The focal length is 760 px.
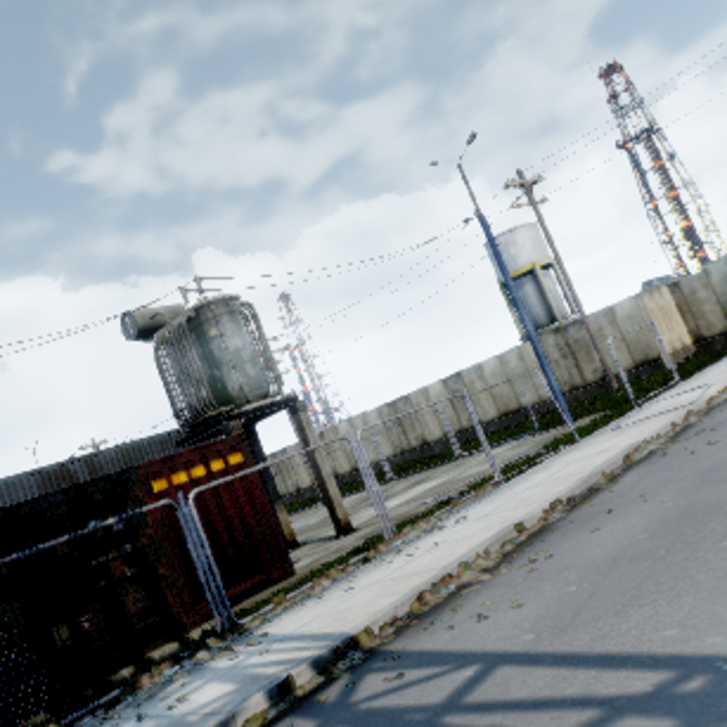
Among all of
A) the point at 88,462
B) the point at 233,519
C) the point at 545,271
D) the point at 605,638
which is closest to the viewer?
the point at 605,638

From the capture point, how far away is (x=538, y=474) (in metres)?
15.8

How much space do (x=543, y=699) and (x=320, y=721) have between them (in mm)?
2211

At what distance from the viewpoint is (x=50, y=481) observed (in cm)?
3162

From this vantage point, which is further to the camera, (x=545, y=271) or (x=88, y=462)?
(x=545, y=271)

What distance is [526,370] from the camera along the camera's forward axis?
120 ft

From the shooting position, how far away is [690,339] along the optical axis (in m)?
34.6

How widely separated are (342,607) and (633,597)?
443 centimetres

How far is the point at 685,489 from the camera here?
10.2m

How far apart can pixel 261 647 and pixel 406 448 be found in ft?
108

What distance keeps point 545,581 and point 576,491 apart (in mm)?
4652

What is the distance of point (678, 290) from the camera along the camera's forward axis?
34.7 meters

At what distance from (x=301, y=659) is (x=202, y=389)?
417 inches

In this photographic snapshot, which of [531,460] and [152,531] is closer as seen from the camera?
[152,531]

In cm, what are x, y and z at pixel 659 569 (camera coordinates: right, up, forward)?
(274, -193, 718)

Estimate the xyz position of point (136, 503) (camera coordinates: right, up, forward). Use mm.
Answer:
(-3979, -2448, 13056)

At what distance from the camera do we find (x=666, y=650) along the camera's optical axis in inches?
210

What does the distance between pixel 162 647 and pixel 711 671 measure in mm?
9834

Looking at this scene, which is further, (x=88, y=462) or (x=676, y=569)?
(x=88, y=462)

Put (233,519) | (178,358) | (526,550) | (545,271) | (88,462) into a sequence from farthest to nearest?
(545,271), (88,462), (178,358), (233,519), (526,550)

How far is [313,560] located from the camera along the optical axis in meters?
16.2

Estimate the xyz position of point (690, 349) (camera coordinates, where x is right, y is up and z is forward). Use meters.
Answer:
(14.40, 0.58, 34.12)

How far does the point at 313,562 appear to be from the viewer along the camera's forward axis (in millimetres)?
15835
